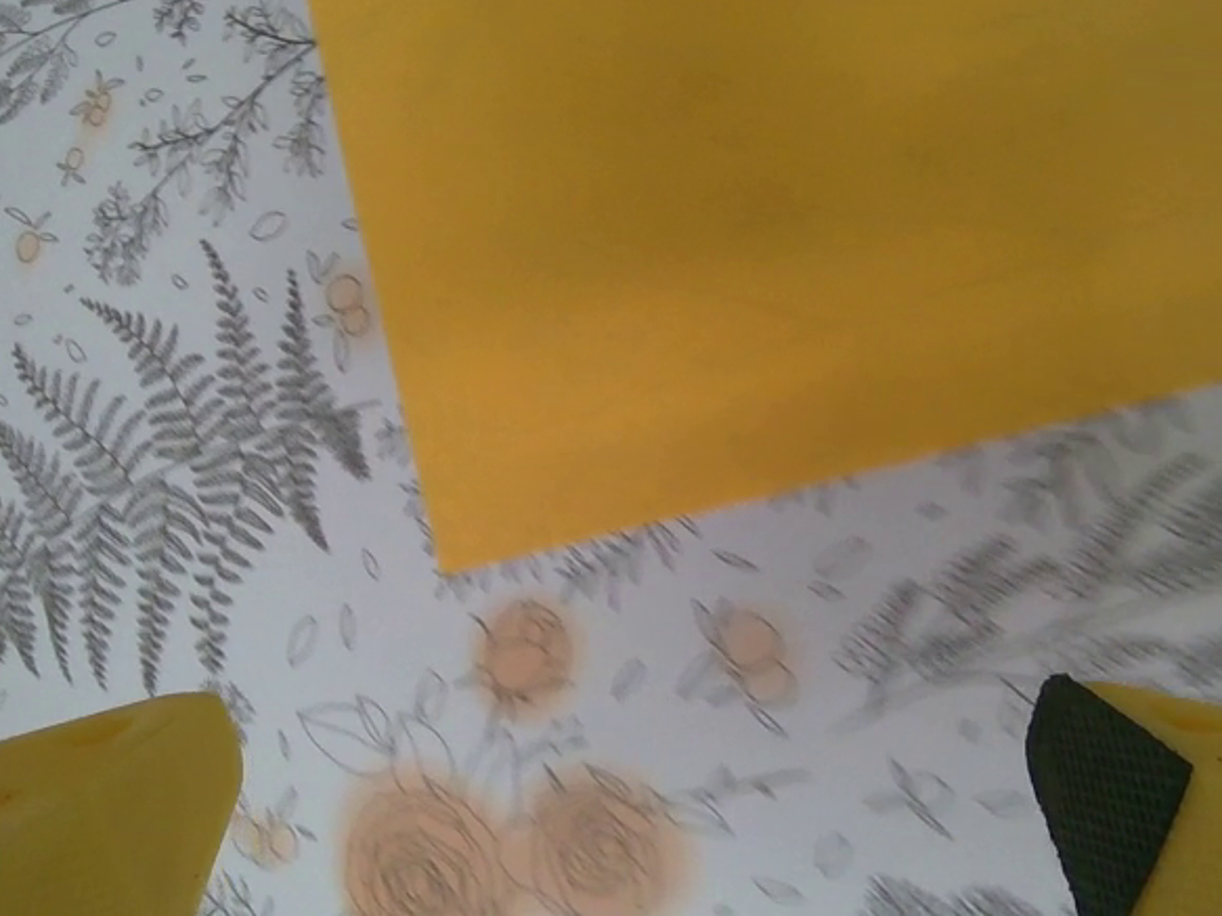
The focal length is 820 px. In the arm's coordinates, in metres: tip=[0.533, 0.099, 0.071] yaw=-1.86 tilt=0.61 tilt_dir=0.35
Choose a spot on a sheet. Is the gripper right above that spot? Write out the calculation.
Sheet: at (791, 204)
Spot straight below the gripper: (752, 627)
Offset right in the picture ≈ 0.010 m
Offset up in the picture ≈ 0.072 m
Picture right, in the arm's axes = (cos(yaw), sin(yaw)) = (cos(-1.86), sin(-1.86)) = (-0.285, -0.958)
Picture up, in the arm's axes = (-sin(yaw), cos(yaw)) = (0.958, -0.285)
Move = offset right × picture right + offset up × picture up = 0.010 × (-0.285, -0.958) + 0.072 × (0.958, -0.285) = (0.066, -0.030) m
Target = tip + move = (0.533, 0.099) + (0.066, -0.030) = (0.599, 0.069) m
Distance to move = √(0.066² + (-0.030)²) = 0.072 m
Lined up (within 0.02 m)? 0.072 ≥ 0.02, so no
